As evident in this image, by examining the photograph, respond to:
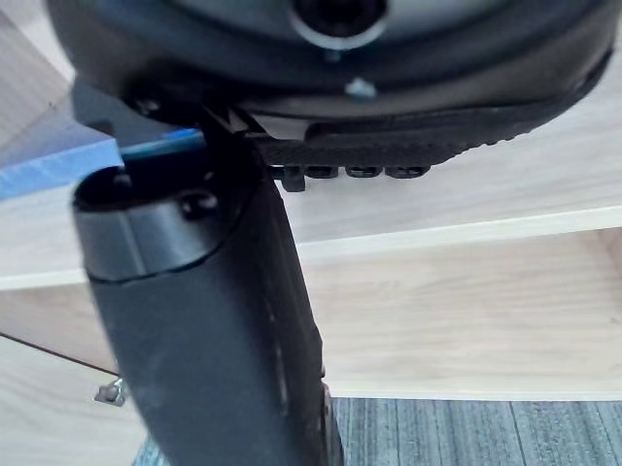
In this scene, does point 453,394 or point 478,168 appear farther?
point 453,394

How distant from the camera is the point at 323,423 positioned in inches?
3.14

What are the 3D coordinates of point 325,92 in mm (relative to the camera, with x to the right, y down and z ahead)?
(1, -24, 49)

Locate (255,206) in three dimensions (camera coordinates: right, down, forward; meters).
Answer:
(-0.012, -0.006, 0.058)

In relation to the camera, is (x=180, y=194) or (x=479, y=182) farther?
(x=479, y=182)

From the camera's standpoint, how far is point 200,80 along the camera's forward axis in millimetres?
47

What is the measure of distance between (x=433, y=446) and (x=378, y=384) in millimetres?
121

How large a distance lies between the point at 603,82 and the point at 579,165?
70 millimetres

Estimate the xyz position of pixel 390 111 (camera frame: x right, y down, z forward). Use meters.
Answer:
(0.013, -0.023, 0.053)

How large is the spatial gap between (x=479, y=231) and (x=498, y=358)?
1.310 ft

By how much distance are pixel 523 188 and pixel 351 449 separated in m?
0.534

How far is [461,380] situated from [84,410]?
2.063 feet

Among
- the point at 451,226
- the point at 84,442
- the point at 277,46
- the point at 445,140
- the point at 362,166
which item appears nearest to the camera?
the point at 277,46

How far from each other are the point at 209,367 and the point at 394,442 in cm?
56.7

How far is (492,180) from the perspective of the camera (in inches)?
5.96

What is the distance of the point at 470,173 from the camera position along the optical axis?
158 mm

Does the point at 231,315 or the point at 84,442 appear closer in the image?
the point at 231,315

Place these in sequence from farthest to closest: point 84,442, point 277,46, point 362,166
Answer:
point 84,442 → point 362,166 → point 277,46

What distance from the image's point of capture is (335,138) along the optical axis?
2.53 inches

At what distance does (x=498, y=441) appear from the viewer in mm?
458

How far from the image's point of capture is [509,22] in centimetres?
3.9

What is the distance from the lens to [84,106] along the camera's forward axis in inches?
2.14

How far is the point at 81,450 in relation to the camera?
0.485 metres
